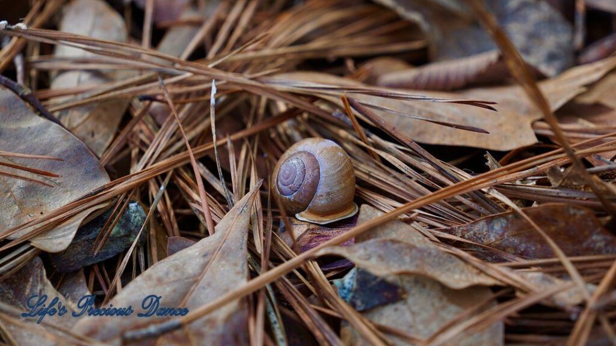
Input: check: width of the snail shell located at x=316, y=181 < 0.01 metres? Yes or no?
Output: no
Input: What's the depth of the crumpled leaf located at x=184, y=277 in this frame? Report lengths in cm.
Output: approx. 12.0 centimetres
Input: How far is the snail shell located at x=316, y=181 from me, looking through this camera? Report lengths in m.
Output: approx. 0.148 metres
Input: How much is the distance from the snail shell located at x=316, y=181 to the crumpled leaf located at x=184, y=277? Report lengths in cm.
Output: approx. 4.5 centimetres
